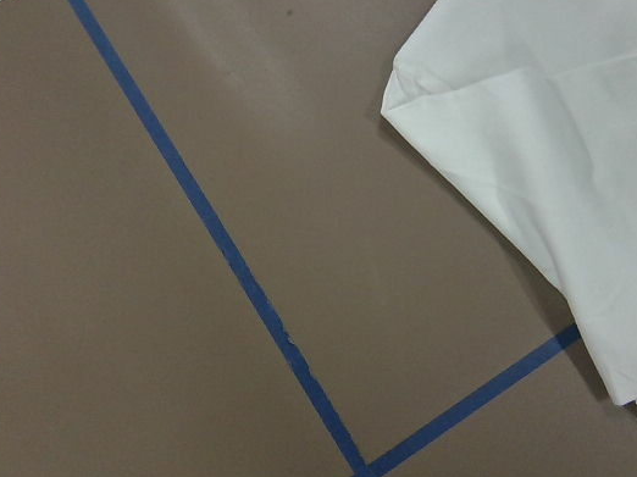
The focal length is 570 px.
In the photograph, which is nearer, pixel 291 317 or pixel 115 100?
pixel 291 317

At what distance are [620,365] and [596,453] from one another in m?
0.056

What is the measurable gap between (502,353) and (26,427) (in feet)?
0.969

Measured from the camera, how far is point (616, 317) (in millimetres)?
350

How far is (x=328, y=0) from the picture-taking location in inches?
15.65

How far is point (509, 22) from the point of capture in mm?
393

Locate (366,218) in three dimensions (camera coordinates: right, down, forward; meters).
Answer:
(0.032, -0.013, 0.372)

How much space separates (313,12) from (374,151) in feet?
0.361

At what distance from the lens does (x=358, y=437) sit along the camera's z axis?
349mm

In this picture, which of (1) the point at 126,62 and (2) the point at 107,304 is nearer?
(2) the point at 107,304

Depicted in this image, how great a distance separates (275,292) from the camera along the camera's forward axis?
364 millimetres

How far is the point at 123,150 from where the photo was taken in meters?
0.379

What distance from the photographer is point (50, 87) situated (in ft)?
1.269

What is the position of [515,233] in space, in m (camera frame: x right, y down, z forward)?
(0.128, -0.003, 0.365)

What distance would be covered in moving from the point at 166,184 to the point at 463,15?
0.237 m

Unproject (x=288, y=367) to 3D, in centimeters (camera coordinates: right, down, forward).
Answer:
(-1.8, 8.0, 35.6)

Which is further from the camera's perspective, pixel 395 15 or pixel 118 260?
pixel 395 15

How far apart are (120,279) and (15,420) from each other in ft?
0.337

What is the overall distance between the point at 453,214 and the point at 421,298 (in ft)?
0.196

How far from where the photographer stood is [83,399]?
353 mm

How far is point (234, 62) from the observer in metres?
0.389
